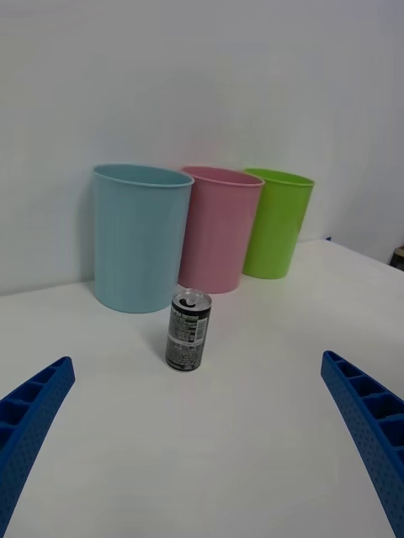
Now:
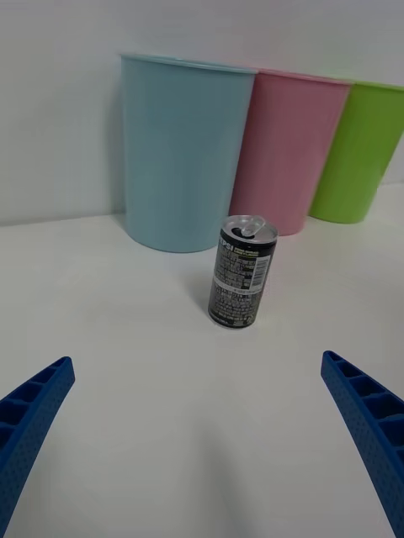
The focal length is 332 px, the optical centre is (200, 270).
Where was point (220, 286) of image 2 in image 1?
[173, 341]
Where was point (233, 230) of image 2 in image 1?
[180, 301]
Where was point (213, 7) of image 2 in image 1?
[160, 130]
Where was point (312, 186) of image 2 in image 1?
[241, 254]
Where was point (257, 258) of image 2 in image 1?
[198, 320]
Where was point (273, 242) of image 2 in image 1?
[209, 308]
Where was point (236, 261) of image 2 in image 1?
[183, 323]
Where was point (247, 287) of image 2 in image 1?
[192, 340]
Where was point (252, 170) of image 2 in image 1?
[195, 245]
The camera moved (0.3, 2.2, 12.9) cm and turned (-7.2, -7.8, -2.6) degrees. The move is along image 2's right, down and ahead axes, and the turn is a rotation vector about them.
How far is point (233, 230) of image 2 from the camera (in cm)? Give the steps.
In image 1: (180, 301)
Lens distortion: small
Without the rotation = (180, 301) rotated by (7.2, 7.8, 2.6) degrees = (225, 259)
Disparity in y = 259 - 230 = 29 px
Pixels from centre = 259 - 270 = -11 px
Depth = (focal length * move down - pixels from centre * move ahead) / disparity = (332 * 2.2 - (-11) * 12.9) / 29 = (730.4 - (-141.9)) / 29 = 872.3 / 29 = 30.1 cm
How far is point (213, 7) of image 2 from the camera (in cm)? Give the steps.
In image 1: (160, 130)
Lens distortion: small
Without the rotation = (160, 130) rotated by (7.2, 7.8, 2.6) degrees = (212, 78)
Disparity in y = 78 - 7 = 71 px
Pixels from centre = 78 - 270 = -192 px
Depth = (focal length * move down - pixels from centre * move ahead) / disparity = (332 * 2.2 - (-192) * 12.9) / 71 = (730.4 - (-2476.8)) / 71 = 3207.2 / 71 = 45.2 cm
